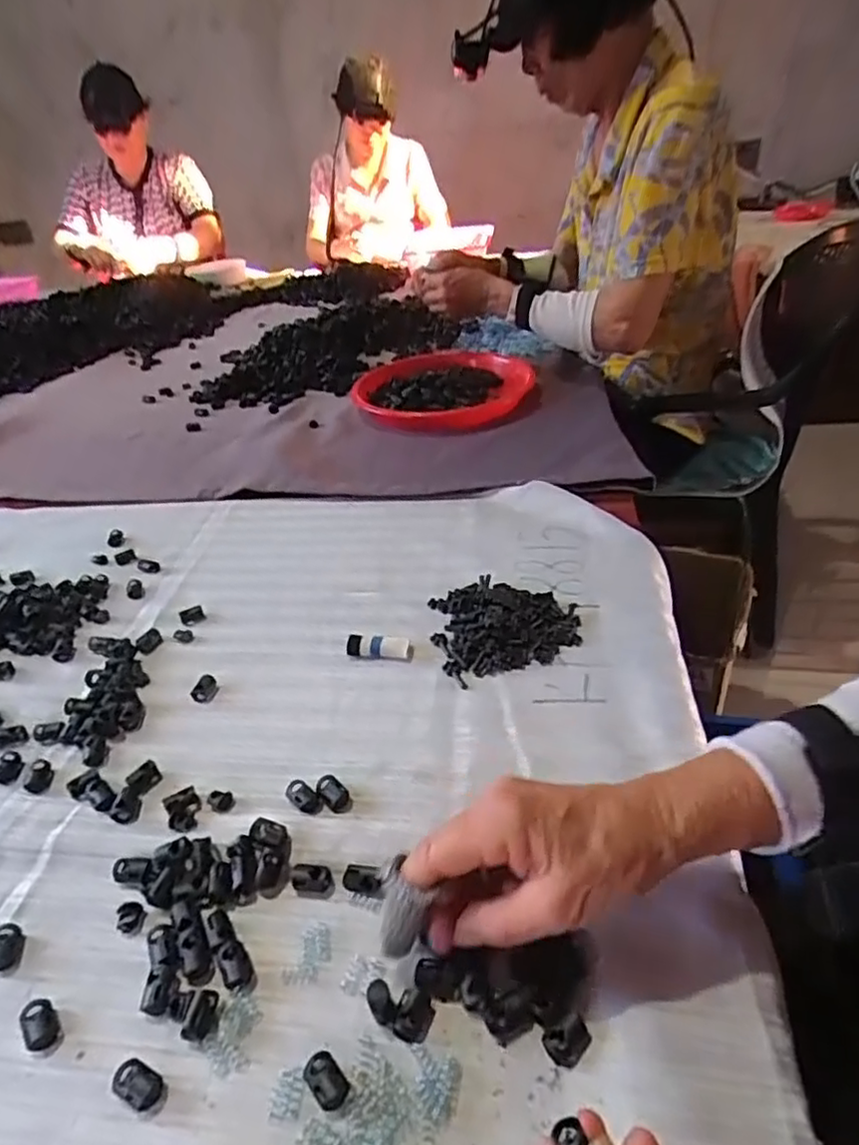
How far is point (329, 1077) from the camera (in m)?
0.28
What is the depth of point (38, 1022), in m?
0.31
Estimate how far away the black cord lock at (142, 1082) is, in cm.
29.0
